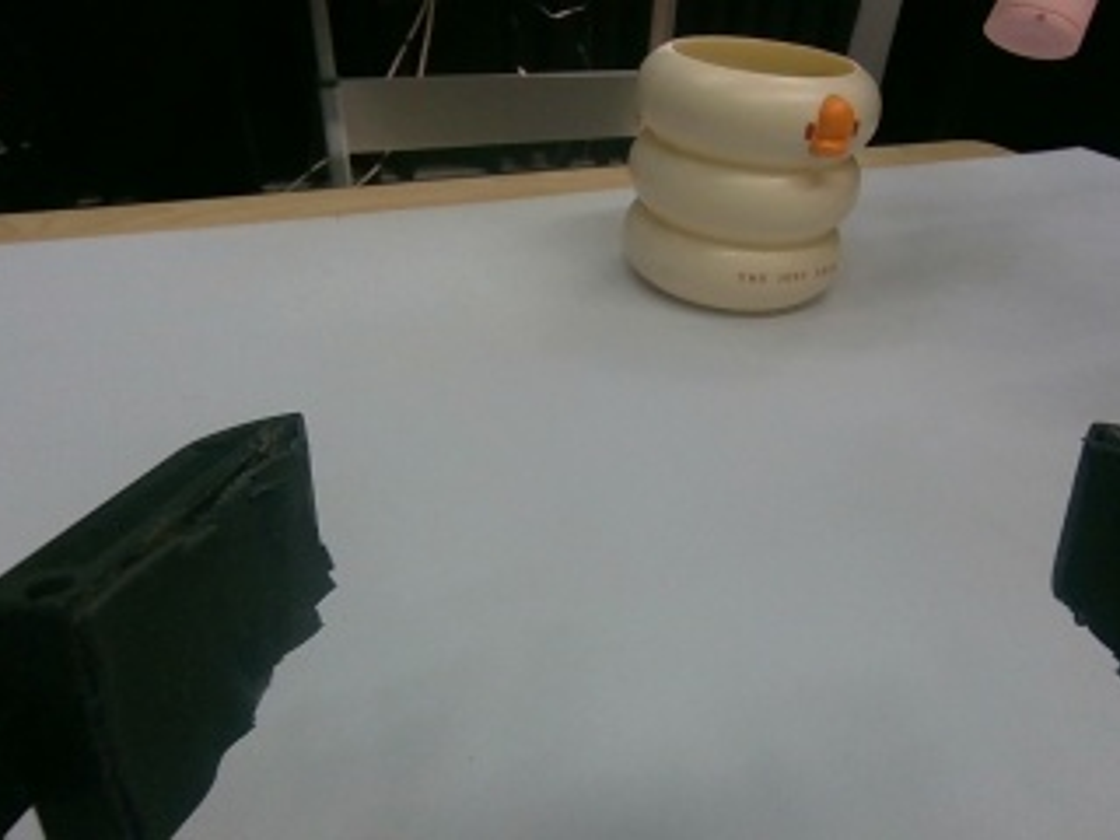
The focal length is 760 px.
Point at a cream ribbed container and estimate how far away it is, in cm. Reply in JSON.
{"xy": [757, 106], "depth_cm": 28.6}
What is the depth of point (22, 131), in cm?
147.3
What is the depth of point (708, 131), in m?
0.29
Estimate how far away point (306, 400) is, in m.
0.26
